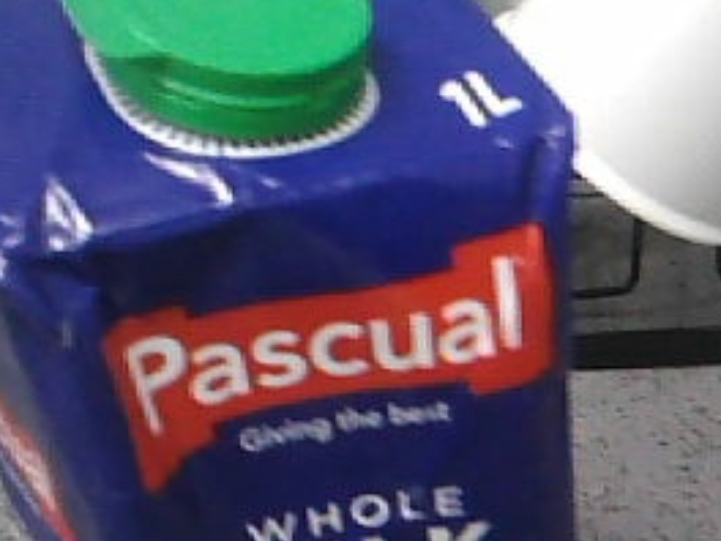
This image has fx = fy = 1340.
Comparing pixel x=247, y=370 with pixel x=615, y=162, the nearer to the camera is pixel x=247, y=370.
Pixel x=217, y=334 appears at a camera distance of 15.3 centimetres.
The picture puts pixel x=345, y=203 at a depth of 14.9 centimetres.
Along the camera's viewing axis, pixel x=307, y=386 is 16.0 centimetres out.
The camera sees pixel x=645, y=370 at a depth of 42.1 centimetres.
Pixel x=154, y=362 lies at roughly 15.2 centimetres from the camera.
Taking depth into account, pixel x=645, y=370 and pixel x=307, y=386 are 27.9 centimetres apart.
